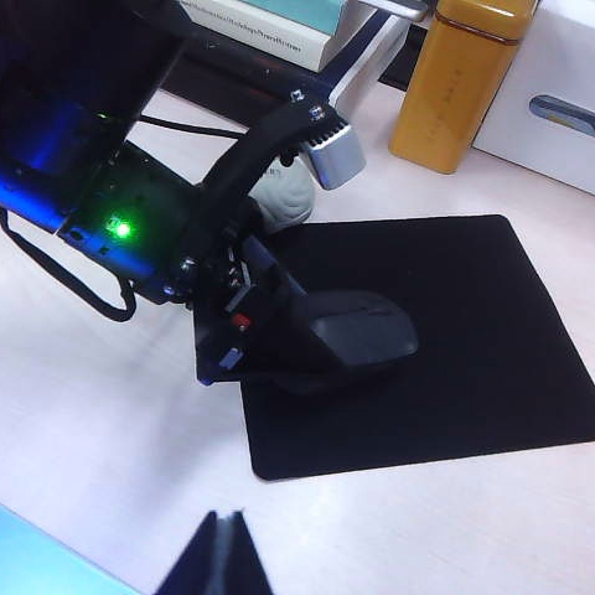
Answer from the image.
Q1. Along the gripper's pointing direction, would the black mouse lie beyond a 30 cm advance?
(A) Yes
(B) No
A1. (B)

Q2. Lining up with the yellow tin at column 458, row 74 — what's the left/right and up/down move for the gripper?
(A) right 12.9 cm, up 0.6 cm
(B) left 12.9 cm, up 0.6 cm
A2. (A)

Q3. By how much should the gripper move forward to bring its tips level with the yellow tin?
(A) 53.1 cm
(B) 24.6 cm
(C) 16.8 cm
(D) 36.1 cm
A3. (D)

Q4. Operator check: the black mouse left or right of TCP?
(A) right
(B) left
A4. (A)

Q5. How far does the TCP still need to travel forward to reach the level of the white box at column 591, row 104?
(A) 17.7 cm
(B) 36.9 cm
A5. (B)

